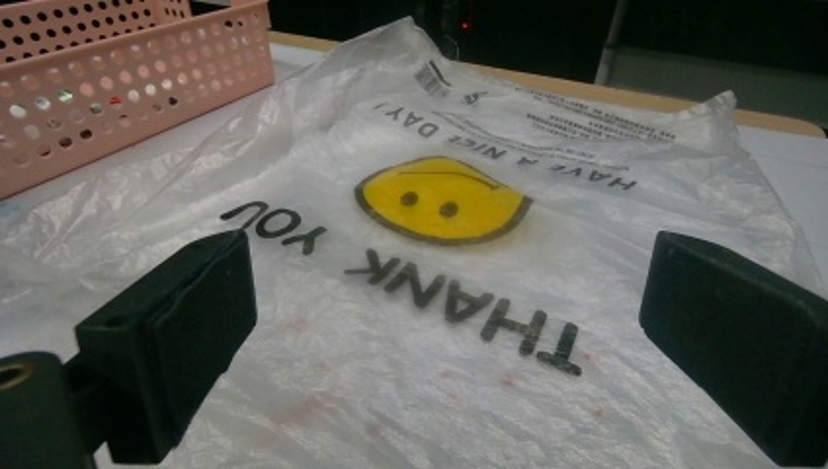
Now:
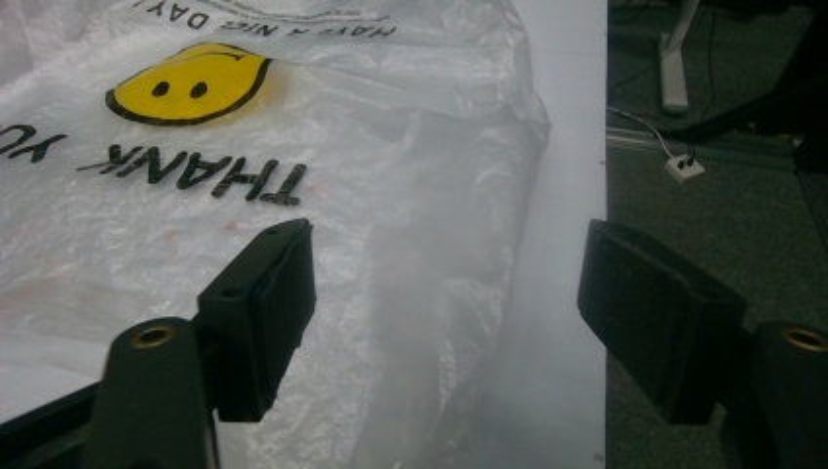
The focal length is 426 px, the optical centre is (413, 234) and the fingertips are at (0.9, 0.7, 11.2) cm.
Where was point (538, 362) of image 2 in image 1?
out of view
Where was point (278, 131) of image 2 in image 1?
[538, 277]
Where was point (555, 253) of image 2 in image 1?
out of view
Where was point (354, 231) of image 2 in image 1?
[654, 429]
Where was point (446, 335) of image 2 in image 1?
out of view
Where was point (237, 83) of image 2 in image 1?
[492, 213]
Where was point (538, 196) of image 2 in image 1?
out of view
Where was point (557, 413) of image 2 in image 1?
out of view
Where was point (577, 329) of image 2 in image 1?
out of view
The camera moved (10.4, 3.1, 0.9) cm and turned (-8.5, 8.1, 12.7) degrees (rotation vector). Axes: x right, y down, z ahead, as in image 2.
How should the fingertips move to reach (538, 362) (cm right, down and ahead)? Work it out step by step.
Same point in image 1: out of view, so can't triangulate
Depth ≈ 13.7 cm
Right of the camera = (x - centre x) × depth / focal length = (538 - 413) × 13.7 / 426 = 4.0 cm
Down from the camera = (y - centre y) × depth / focal length = (362 - 234) × 13.7 / 426 = 4.1 cm
From the fingertips = (right, down, depth) - fingertips = (4.0, 4.1, 13.7) - (0.9, 0.7, 11.2) = (3.1, 3.4, 2.5) cm
Is that point where the fingertips would close? no
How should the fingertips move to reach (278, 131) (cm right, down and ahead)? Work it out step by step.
Same point in image 1: (538, 277)
Lens distortion: small
Corrected for the turn = (538, 277) rotated by (8.5, -8.1, -12.7) degrees = (474, 193)
Shift in x = 474 - 278 = 196 px
Pixels from centre = 474 - 413 = 61 px
Depth = (focal length × move right - pixels from centre × move ahead) / shift = (426 × 10.4 - 61 × 0.9) / 196 = (4430.4 - 54.9) / 196 = 4375.5 / 196 = 22.3 cm
Right of the camera = (x - centre x) × depth / focal length = (278 - 413) × 22.3 / 426 = -7.1 cm
Down from the camera = (y - centre y) × depth / focal length = (131 - 234) × 22.3 / 426 = -5.4 cm
From the fingertips = (right, down, depth) - fingertips = (-7.1, -5.4, 22.3) - (0.9, 0.7, 11.2) = (-8.0, -6.1, 11.1) cm
Is that point where the fingertips would close? no
